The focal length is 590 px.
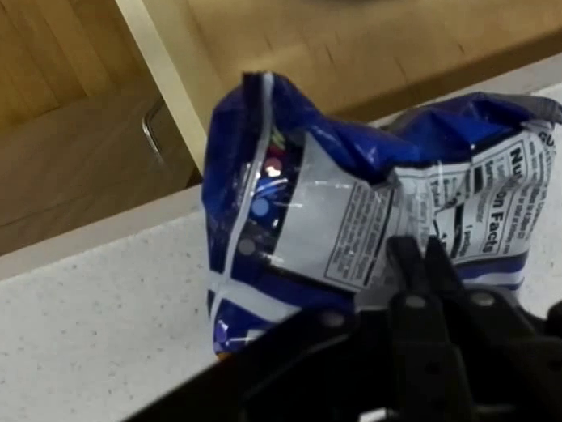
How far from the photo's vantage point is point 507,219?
168 millimetres

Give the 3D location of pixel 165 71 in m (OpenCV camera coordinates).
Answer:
(-0.059, -0.071, 0.306)

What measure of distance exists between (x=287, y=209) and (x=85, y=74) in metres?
1.075

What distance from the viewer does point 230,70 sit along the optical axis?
0.394 m

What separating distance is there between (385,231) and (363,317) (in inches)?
1.52

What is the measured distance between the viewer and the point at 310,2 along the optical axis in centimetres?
37.6

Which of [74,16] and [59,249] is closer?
[59,249]

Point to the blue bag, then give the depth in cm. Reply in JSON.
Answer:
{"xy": [318, 236], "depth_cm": 16.4}

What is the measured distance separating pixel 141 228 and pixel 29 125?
90.7 centimetres

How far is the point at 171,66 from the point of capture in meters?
0.305

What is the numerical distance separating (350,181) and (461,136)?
33 mm

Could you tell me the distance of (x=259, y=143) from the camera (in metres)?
0.161

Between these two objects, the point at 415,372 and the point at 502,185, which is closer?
the point at 415,372

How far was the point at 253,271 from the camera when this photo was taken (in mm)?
168

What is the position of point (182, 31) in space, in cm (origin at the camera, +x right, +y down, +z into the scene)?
(-5.6, -10.2, 34.1)

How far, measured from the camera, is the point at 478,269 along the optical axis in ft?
0.563

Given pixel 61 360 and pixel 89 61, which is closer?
pixel 61 360

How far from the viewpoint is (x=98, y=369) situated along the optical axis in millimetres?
309
